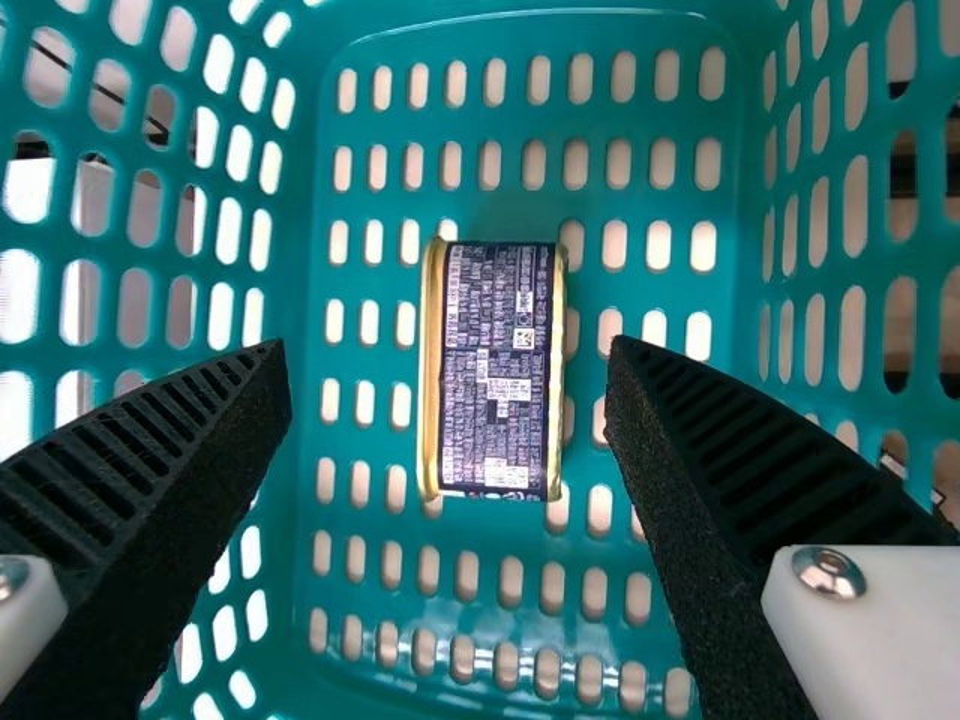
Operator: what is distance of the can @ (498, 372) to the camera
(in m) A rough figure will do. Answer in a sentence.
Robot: The range from the camera to the can @ (498, 372) is 0.20 m.
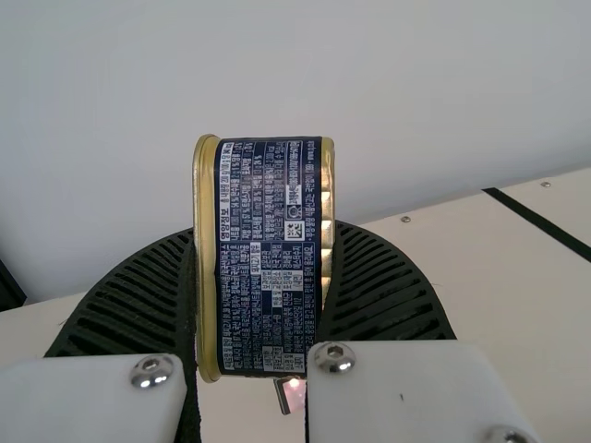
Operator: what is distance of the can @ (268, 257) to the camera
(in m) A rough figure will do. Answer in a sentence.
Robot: The range from the camera to the can @ (268, 257) is 0.11 m.
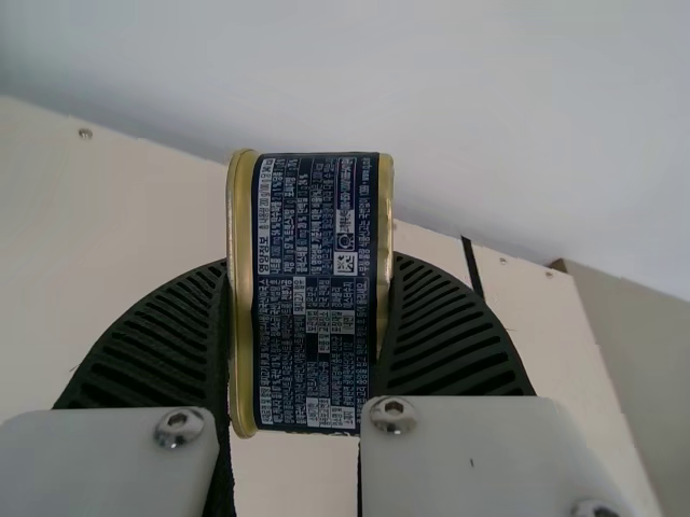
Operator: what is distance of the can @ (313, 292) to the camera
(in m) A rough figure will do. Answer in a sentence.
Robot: The range from the camera to the can @ (313, 292) is 0.11 m.
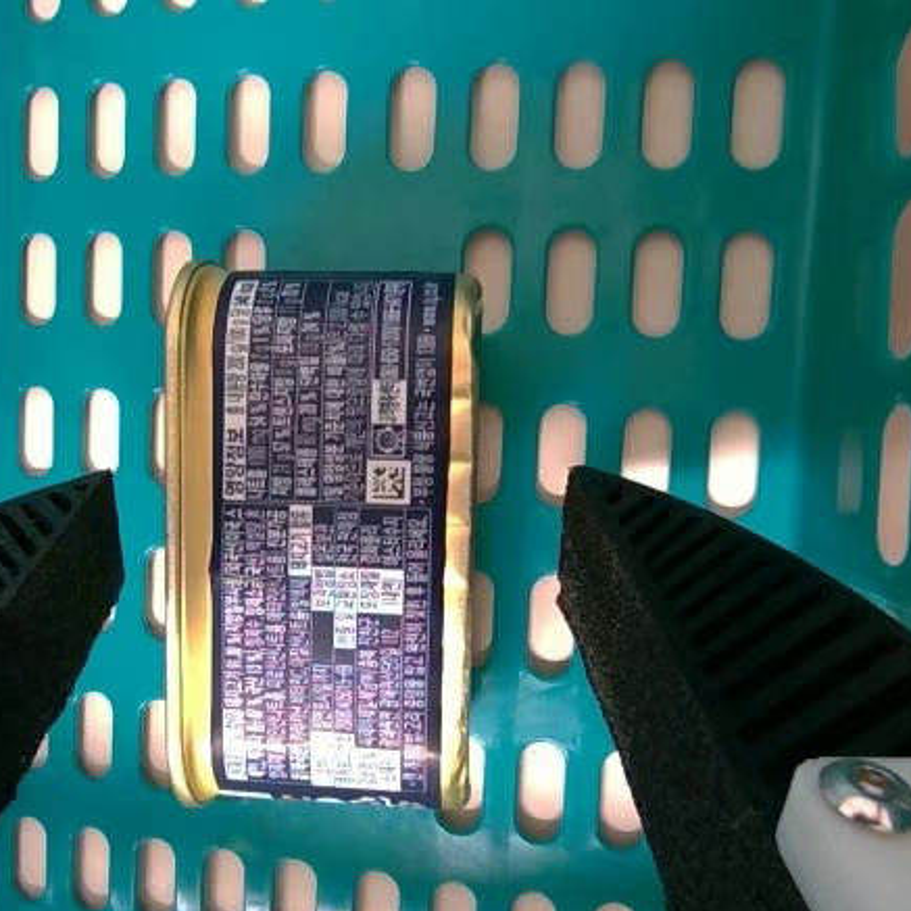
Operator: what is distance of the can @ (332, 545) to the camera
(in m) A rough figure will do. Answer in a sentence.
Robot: The range from the camera to the can @ (332, 545) is 0.13 m.
